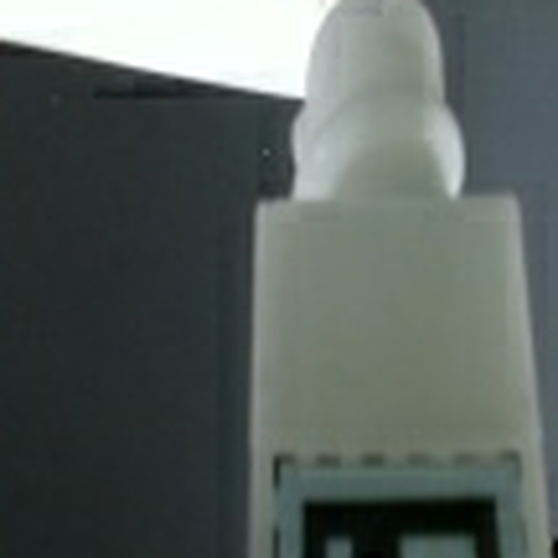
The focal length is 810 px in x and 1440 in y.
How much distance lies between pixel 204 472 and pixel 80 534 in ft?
0.22

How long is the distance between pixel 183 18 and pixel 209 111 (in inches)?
2.07

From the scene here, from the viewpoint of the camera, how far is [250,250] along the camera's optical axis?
333mm

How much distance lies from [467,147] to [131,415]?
164 mm

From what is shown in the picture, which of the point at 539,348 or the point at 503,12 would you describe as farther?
the point at 539,348

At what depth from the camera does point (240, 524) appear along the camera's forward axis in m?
0.41

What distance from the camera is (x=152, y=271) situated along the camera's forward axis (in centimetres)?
33.7

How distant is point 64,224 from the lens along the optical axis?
0.33 metres

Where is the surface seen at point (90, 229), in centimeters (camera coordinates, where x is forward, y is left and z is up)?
(32.7, 7.3, 1.1)

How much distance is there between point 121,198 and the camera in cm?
32.1

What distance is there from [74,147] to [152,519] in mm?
134

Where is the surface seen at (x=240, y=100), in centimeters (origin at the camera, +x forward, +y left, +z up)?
(30.3, 1.4, 3.7)

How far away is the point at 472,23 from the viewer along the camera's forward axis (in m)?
0.29

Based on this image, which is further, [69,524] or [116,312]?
[69,524]

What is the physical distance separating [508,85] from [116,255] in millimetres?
158

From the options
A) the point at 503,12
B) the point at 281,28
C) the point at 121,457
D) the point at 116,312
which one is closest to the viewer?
the point at 281,28

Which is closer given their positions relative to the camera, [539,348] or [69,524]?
[539,348]

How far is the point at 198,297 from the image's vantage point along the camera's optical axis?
34.3cm

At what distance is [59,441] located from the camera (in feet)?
1.24

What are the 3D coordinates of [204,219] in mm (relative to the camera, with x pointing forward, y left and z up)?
(326, 29, 13)

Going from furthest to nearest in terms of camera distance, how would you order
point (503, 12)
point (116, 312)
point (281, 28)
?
point (116, 312)
point (503, 12)
point (281, 28)

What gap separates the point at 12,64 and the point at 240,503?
16.5cm

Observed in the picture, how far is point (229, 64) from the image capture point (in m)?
0.26
